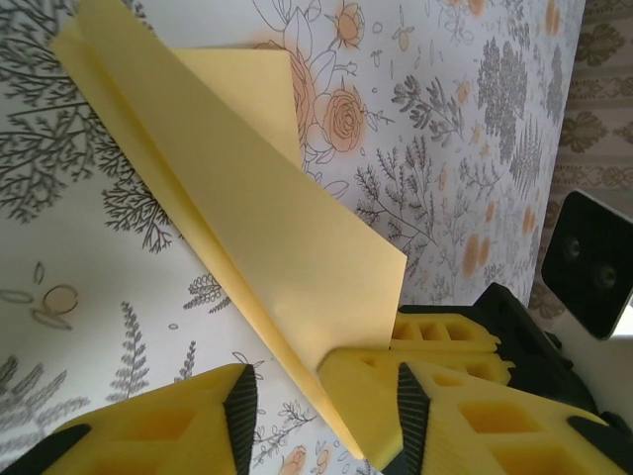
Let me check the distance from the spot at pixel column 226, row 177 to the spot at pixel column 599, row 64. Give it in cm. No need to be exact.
Estimated: 74 cm.

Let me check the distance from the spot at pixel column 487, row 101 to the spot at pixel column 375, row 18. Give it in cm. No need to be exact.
Estimated: 17 cm.

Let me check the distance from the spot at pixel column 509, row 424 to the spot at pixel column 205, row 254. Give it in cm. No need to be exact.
Estimated: 9 cm.

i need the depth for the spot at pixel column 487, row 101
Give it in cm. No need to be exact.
About 31 cm.

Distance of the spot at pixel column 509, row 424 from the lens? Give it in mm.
Roughly 69 mm from the viewpoint.

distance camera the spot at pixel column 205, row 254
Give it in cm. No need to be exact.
About 12 cm from the camera.

